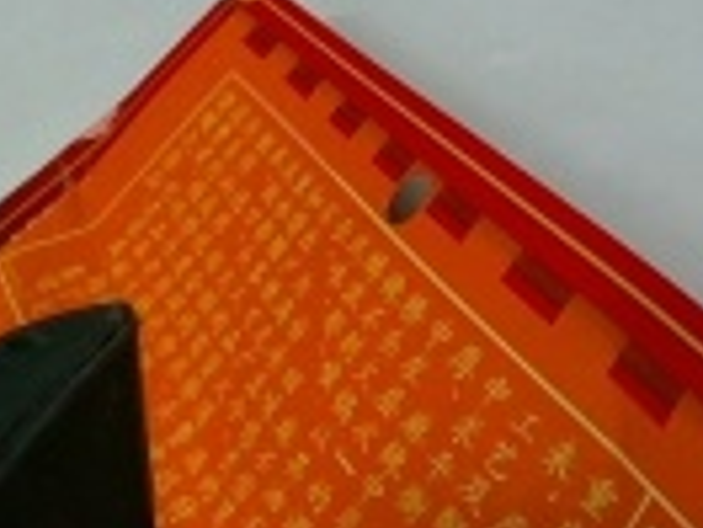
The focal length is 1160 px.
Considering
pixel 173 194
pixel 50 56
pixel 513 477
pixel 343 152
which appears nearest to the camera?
pixel 513 477

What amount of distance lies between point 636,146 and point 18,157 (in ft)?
0.511

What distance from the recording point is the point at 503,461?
0.127 metres

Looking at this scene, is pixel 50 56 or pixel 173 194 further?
pixel 50 56

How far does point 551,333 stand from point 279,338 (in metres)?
0.044

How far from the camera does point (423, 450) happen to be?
134mm

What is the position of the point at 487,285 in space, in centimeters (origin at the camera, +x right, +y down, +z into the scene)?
(1.7, 0.3, 14.3)

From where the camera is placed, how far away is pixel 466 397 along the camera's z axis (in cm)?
13.5

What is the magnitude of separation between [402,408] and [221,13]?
10.9 cm

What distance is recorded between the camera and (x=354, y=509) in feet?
0.447

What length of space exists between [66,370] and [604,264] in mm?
60

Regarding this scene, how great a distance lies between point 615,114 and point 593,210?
19 mm

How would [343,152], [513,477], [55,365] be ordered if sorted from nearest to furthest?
1. [55,365]
2. [513,477]
3. [343,152]

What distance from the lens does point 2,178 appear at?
0.270m

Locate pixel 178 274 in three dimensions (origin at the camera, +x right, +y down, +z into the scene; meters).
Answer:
(-0.027, 0.002, 0.187)

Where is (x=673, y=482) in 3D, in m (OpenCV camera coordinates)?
(0.033, 0.022, 0.114)

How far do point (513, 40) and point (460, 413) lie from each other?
0.289 ft

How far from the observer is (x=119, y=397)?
0.095m

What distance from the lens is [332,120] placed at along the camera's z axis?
18.3cm

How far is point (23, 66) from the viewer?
0.300 metres

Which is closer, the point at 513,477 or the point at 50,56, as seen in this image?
the point at 513,477

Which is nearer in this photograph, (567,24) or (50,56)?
(567,24)

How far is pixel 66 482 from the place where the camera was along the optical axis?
8.4 centimetres
